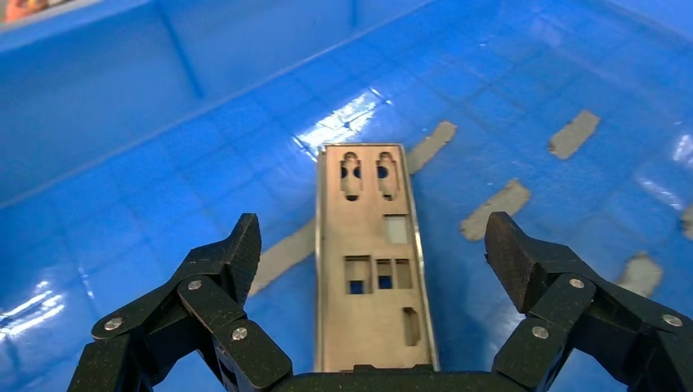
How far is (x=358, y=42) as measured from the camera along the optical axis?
10.11 inches

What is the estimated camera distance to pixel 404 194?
17.8cm

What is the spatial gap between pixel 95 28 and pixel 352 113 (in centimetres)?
13.4

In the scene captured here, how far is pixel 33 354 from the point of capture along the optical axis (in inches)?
5.72

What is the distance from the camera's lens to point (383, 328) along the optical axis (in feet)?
0.47

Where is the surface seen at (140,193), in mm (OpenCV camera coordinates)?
(-110, -4, 188)

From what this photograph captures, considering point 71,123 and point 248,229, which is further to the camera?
point 71,123

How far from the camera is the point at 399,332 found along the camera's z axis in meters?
0.14

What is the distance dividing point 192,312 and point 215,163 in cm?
11.8

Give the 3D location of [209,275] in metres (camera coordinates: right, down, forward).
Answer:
(-0.043, 0.023, 0.110)

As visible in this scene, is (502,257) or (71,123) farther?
(71,123)

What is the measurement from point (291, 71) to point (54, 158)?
14.3cm

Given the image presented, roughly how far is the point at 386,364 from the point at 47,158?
19.5cm

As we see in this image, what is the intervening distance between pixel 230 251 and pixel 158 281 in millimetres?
64

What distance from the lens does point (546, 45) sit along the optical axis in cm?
25.2

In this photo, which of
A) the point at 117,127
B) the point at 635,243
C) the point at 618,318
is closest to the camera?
the point at 618,318

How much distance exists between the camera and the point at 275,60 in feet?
0.76

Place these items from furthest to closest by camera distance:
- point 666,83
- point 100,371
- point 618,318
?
1. point 666,83
2. point 618,318
3. point 100,371

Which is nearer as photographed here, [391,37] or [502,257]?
[502,257]

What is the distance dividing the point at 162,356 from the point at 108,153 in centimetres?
14.9

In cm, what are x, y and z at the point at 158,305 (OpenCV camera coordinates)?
(-5.2, 2.9, 9.9)

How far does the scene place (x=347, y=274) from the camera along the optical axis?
0.16 m

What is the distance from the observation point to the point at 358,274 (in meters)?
0.16
